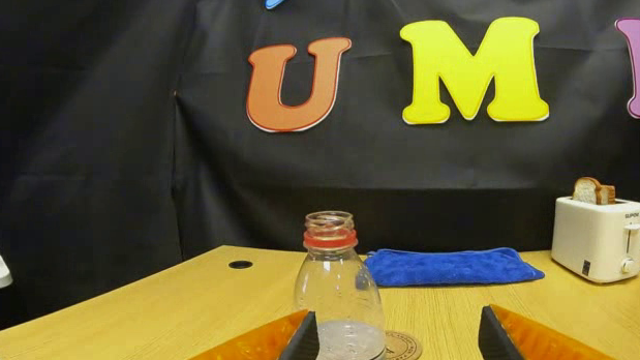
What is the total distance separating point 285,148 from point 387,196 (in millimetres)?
283

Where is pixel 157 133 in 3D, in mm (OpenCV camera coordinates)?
(-473, -142, 859)

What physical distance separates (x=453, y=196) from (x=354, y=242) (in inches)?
20.93

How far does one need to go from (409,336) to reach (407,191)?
387 mm

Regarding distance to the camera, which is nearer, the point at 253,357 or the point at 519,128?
the point at 253,357

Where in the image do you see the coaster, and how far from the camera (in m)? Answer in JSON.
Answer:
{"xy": [399, 348], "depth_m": 0.326}

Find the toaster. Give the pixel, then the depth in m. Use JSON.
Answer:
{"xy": [599, 239], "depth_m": 0.376}

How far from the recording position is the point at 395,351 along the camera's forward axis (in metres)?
0.32

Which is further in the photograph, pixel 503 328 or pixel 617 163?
pixel 617 163

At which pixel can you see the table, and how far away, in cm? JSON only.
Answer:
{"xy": [159, 311], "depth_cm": 43.5}

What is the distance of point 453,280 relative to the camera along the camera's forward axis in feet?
1.64

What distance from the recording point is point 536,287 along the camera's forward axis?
1.411 feet

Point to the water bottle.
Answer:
(347, 337)

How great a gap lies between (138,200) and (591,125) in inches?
44.77

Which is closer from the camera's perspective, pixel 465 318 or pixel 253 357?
pixel 253 357

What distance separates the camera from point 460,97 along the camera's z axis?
0.64 metres

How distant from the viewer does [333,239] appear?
171mm

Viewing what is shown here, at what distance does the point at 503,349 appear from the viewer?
0.307 feet

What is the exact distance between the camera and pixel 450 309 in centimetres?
41.6

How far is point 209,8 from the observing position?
967 millimetres

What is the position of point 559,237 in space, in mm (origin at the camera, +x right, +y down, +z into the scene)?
(456, 132, 508)
